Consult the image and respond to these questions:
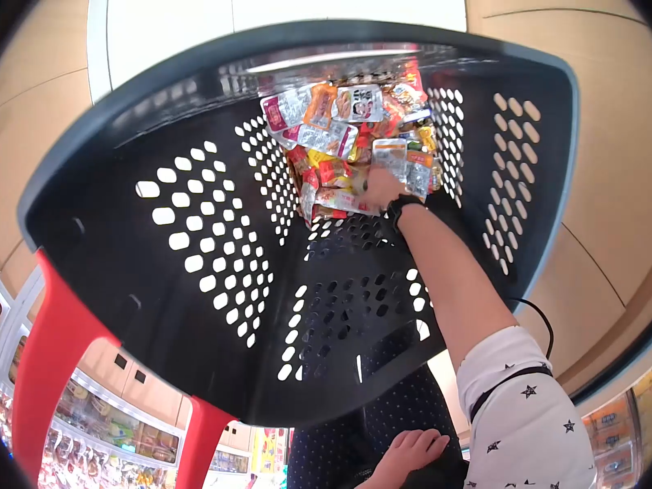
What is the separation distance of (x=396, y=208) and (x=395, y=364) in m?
0.23

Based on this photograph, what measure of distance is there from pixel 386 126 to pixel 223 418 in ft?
1.89

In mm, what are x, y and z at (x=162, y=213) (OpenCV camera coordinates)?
(-161, -31, 207)

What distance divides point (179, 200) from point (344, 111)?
343 millimetres

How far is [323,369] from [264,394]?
0.10 meters

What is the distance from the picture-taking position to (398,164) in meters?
0.52

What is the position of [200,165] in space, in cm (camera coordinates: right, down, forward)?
(-15.2, -9.5, 26.6)

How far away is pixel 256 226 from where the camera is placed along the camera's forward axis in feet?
1.28

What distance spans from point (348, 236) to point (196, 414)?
0.44m

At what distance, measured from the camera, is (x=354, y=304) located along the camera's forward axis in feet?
1.32

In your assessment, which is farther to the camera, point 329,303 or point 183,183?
point 329,303

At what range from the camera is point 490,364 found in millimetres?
150

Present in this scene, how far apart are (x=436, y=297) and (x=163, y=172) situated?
32.2cm

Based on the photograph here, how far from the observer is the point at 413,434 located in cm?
26.2

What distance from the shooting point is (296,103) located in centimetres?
41.2

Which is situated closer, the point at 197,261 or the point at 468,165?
the point at 197,261

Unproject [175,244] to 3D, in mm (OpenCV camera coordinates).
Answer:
(-152, -1, 221)

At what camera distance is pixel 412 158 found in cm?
50.5

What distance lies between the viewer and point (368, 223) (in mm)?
561

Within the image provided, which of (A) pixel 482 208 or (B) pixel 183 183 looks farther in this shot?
(A) pixel 482 208

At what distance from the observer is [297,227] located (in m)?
0.58
